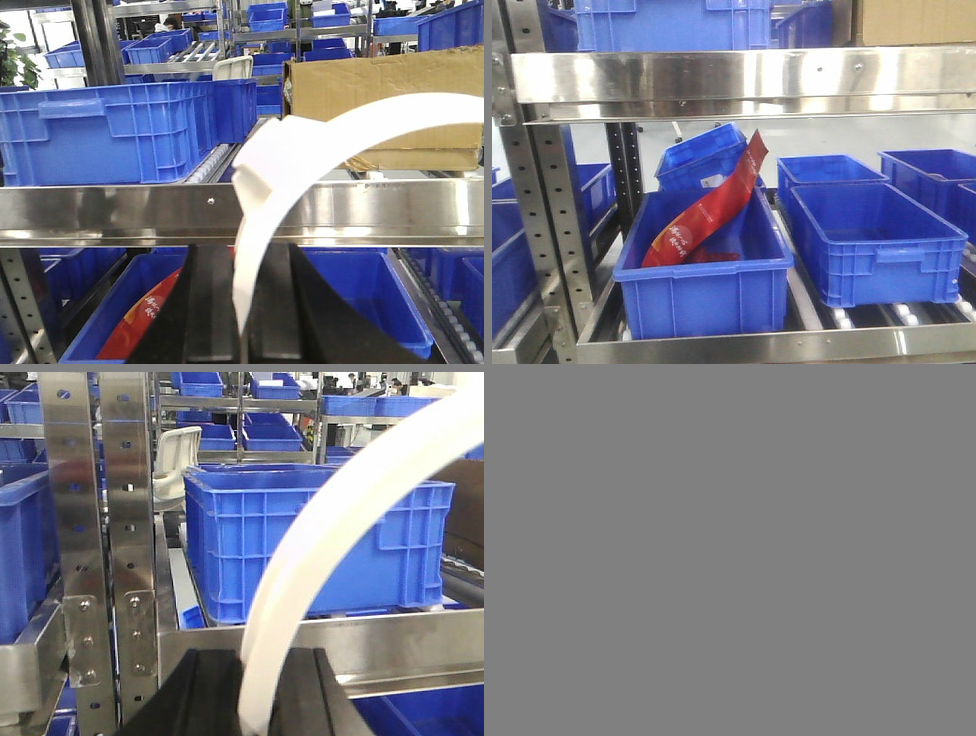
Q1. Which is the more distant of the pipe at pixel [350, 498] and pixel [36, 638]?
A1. pixel [36, 638]

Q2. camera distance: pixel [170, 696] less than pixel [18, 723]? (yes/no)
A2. yes

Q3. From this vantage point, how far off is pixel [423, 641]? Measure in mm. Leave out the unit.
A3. 565

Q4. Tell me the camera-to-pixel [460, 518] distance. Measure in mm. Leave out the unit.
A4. 832

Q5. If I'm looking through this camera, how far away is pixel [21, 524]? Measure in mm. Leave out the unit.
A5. 502

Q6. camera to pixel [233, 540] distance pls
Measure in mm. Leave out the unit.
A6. 554

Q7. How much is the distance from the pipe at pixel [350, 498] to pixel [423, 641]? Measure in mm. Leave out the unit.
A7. 537

